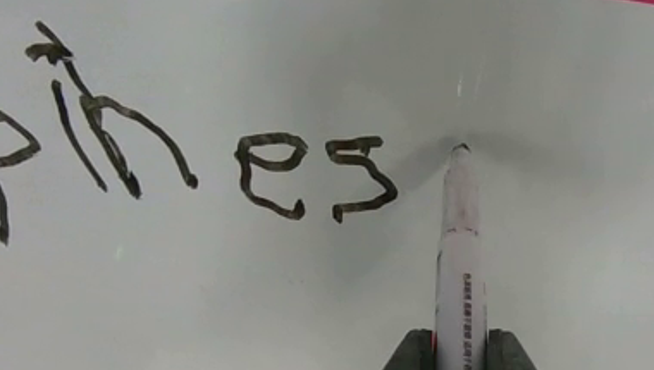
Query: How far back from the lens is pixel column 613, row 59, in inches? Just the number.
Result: 6
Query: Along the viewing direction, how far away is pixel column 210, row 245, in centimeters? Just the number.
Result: 22
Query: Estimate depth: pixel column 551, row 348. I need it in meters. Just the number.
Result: 0.22
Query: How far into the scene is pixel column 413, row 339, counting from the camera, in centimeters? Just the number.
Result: 13
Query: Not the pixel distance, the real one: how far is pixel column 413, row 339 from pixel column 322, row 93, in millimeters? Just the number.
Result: 68
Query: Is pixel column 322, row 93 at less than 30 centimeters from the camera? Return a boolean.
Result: true
